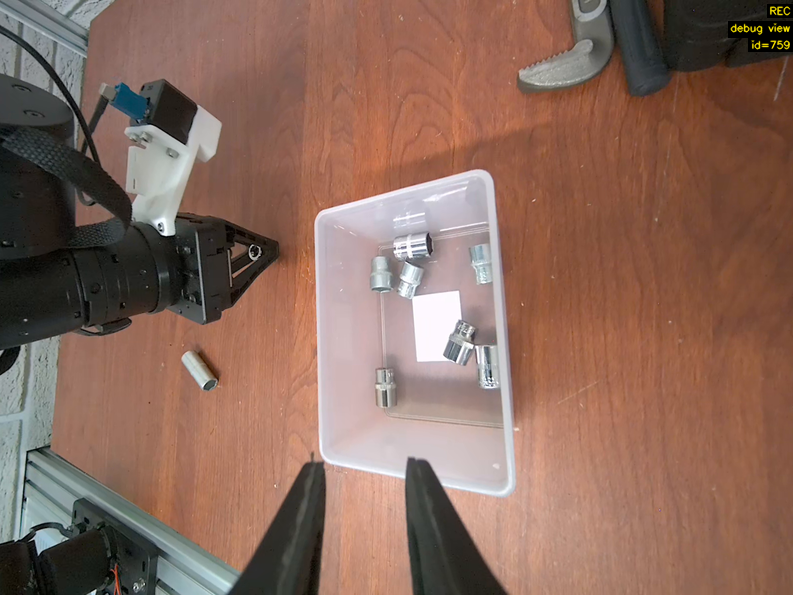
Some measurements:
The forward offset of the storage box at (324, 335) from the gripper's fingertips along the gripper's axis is 113 millimeters.
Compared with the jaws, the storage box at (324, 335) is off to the left.
